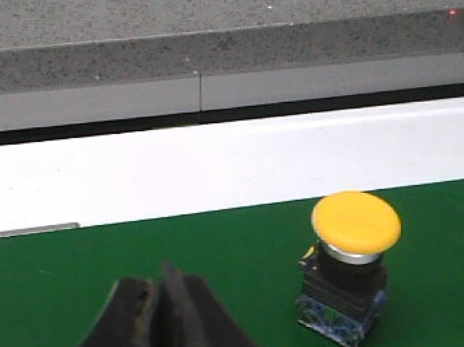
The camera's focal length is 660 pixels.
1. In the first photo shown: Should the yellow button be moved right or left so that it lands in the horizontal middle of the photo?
left
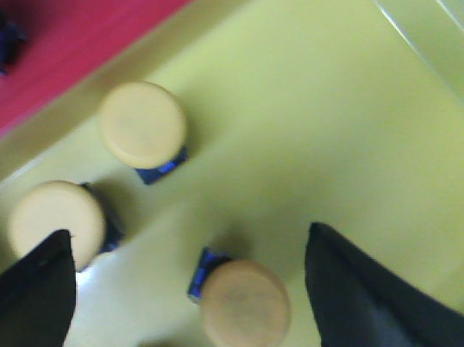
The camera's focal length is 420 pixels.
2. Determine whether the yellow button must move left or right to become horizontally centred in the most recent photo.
right
